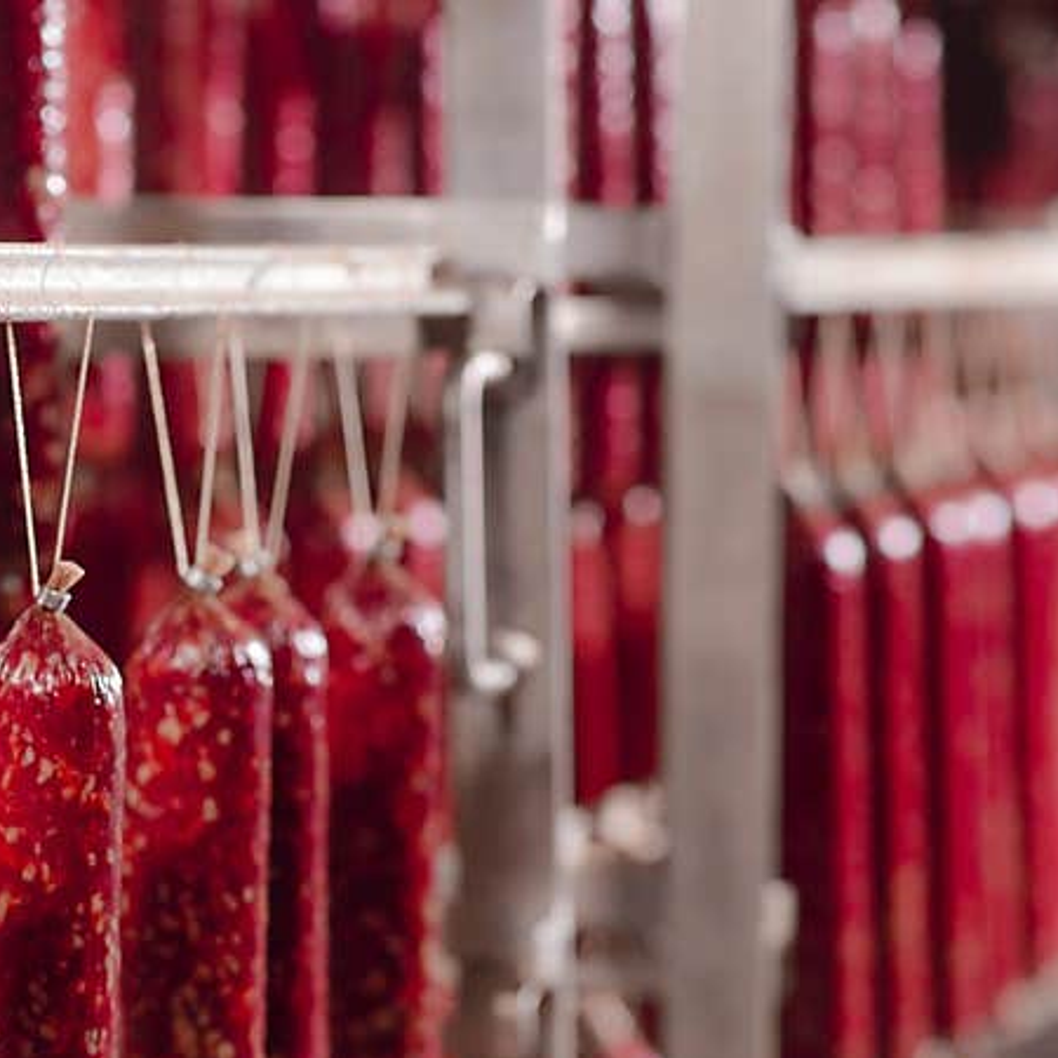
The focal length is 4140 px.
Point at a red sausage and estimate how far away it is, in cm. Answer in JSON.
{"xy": [297, 988], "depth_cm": 184.7}
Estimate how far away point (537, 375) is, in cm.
206.1
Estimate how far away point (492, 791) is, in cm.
211.2
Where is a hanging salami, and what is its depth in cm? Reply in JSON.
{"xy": [193, 995], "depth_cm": 177.2}
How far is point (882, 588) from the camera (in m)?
2.479
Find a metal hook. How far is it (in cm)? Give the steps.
Pixel: (471, 537)
Opposite edges: (469, 356), (487, 697)
Size in pixels = sqrt((487 - 469)^2 + (697 - 356)^2) = 341 px
Real size ≈ 17.1 cm
Distance = focal length * real size / size in pixels = 4140 * 17.1 / 341 = 207.6 cm
